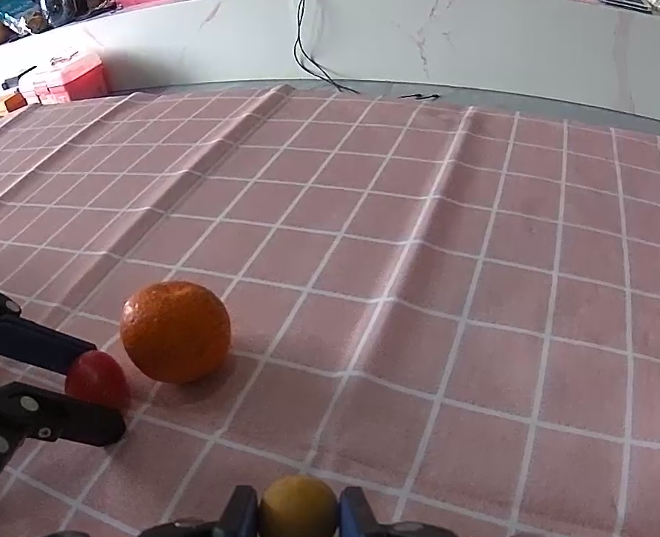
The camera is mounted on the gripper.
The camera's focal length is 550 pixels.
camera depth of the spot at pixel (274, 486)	14.0 cm.
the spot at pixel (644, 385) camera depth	20.3 cm.
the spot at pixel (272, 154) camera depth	39.0 cm.
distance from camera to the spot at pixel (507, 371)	21.7 cm.
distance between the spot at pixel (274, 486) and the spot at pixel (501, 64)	153.2 cm.
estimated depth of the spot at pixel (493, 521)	16.7 cm.
